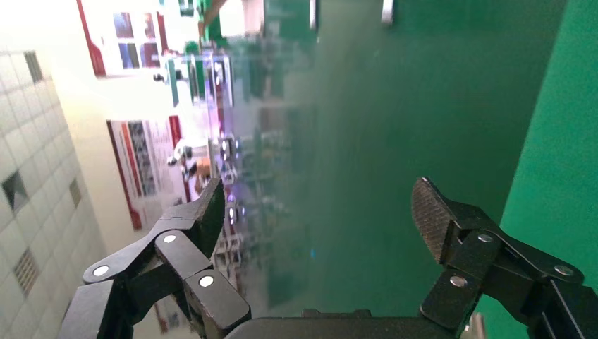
The depth of point (228, 292) is 8.5 cm.
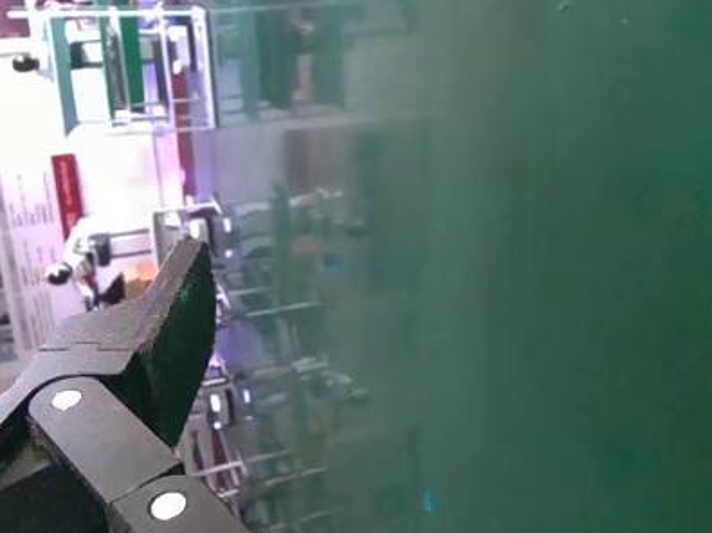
The depth of point (31, 393) is 11.4 cm.
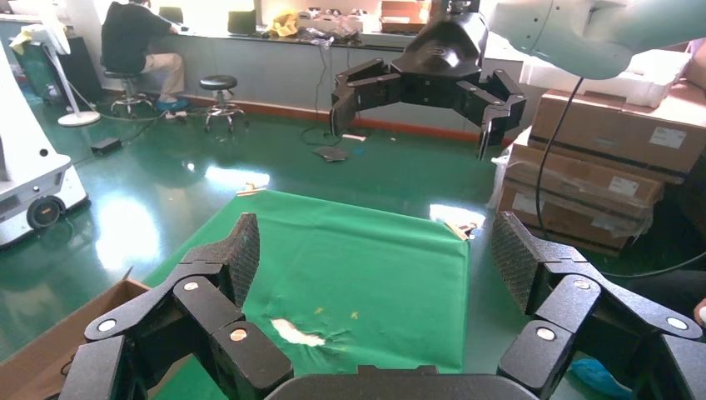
The depth of point (365, 335) is 57.8 cm.
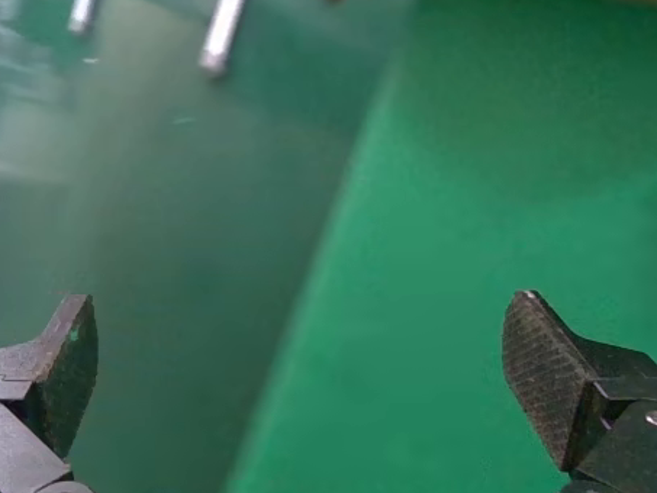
The depth of point (495, 245) is 30.3 cm.
